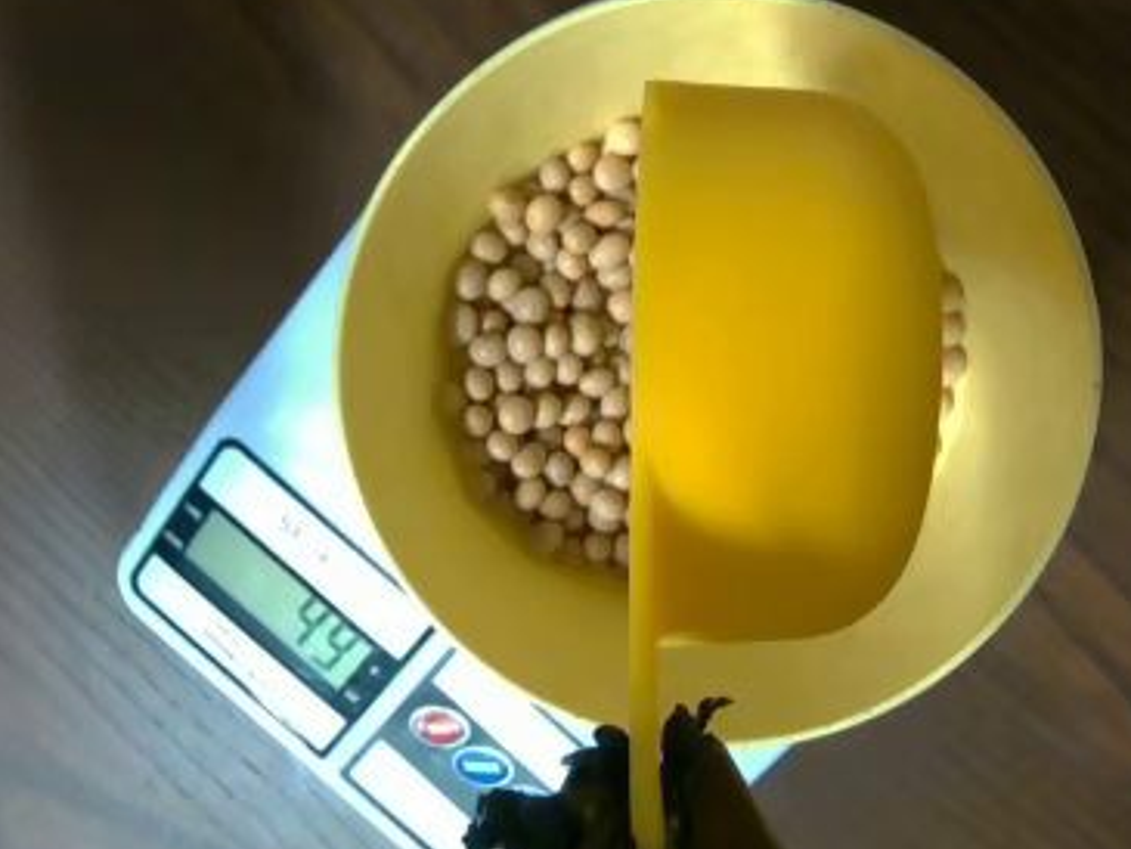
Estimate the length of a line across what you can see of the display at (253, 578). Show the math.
True size ≈ 5.2 cm
Endpoints: (198, 528), (355, 670)
Apparent size = √((355 - 198)² + (670 - 528)²) = 212 px
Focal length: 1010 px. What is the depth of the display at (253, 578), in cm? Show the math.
Distance = focal length · true size / apparent size = 1010 · 5.2 / 212 = 24.8 cm
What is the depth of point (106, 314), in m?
0.259
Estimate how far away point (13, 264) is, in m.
0.260
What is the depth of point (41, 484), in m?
0.271
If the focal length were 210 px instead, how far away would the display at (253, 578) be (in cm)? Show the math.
Distance = focal length · true size / apparent size = 210 · 5.2 / 212 = 5.2 cm
